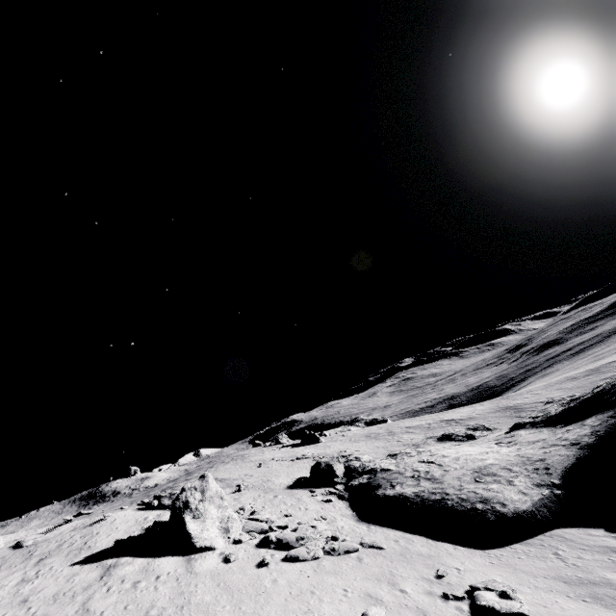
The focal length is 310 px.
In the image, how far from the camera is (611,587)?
948 cm

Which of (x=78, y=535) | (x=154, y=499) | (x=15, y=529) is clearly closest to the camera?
(x=78, y=535)

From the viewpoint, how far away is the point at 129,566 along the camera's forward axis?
13.1 meters

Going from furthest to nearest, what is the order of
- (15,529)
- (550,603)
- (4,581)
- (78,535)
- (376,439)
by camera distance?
1. (15,529)
2. (376,439)
3. (78,535)
4. (4,581)
5. (550,603)

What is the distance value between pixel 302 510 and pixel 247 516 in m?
4.00

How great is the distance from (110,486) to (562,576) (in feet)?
298

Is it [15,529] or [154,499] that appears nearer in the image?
[154,499]

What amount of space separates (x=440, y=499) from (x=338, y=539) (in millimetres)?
6160

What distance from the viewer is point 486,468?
19500 mm

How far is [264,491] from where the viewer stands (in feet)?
82.6

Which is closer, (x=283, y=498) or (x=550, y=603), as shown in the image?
(x=550, y=603)

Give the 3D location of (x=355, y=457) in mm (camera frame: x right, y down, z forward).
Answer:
(4621, 14517, 29875)

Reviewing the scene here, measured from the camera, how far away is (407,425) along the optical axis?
57312mm

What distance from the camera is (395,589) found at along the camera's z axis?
10.7 metres

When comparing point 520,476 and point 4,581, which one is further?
point 520,476

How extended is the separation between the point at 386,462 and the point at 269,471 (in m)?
14.1

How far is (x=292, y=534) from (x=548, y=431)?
71.7 feet

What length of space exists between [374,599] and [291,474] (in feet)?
75.9

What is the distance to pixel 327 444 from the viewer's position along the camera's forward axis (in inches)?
2133

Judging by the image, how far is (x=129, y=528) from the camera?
16.9m

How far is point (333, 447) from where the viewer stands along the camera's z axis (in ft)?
162

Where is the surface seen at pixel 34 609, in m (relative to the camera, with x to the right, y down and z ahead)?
(-9.57, 10.55, 10.77)

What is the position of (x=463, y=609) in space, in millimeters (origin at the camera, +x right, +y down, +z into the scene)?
(4731, 9185, 9375)
